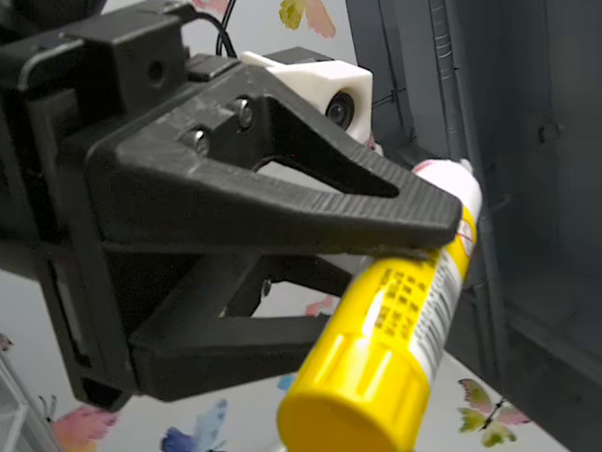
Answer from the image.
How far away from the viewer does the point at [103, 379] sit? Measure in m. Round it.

0.15 meters

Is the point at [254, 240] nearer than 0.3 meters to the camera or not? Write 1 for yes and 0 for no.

1

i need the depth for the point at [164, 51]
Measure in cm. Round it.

14 centimeters

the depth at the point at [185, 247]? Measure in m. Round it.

0.12 meters

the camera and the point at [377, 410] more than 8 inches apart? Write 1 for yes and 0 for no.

0

